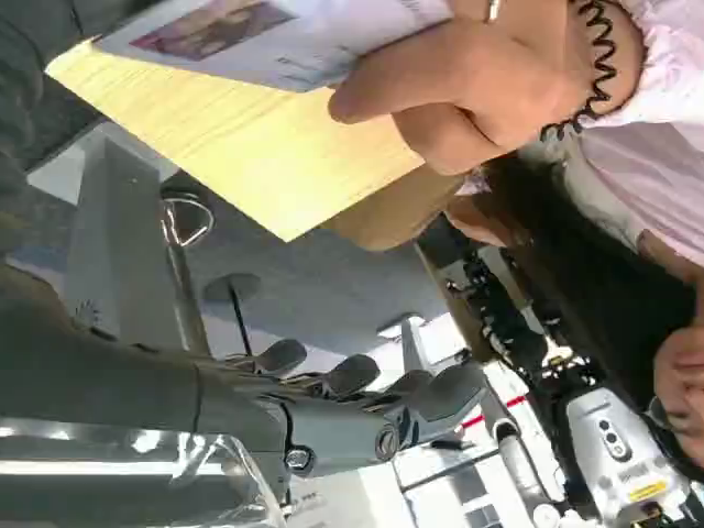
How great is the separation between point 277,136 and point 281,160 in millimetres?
34

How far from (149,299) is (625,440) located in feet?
4.835

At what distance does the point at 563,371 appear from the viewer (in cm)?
173.6

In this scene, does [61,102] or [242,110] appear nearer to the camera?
[242,110]

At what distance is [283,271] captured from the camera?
2303mm

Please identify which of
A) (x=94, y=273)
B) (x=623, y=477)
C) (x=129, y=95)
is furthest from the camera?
(x=623, y=477)

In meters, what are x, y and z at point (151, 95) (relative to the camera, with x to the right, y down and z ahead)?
(-0.161, -0.135, 0.375)

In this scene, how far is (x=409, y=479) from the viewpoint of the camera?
541.4 centimetres

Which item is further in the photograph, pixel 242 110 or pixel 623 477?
pixel 623 477

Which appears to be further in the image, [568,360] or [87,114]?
[568,360]

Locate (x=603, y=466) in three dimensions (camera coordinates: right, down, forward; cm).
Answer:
(78.4, 63.4, 148.7)

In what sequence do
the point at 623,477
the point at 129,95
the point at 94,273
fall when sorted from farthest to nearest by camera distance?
the point at 623,477
the point at 94,273
the point at 129,95

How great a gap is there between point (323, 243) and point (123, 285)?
1200 millimetres

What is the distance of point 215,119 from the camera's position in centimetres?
42.0

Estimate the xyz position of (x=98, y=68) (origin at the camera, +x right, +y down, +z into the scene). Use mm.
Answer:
(-185, -143, 341)

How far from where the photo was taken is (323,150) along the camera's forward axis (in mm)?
511

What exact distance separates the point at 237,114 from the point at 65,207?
126.4 centimetres

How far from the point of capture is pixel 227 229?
6.044 feet

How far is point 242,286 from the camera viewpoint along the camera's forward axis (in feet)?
7.487

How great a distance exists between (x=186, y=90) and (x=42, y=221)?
1.337 meters

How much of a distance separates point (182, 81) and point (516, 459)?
165.5 centimetres

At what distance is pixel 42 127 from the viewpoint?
116.9 centimetres

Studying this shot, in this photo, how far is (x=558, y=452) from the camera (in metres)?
1.641
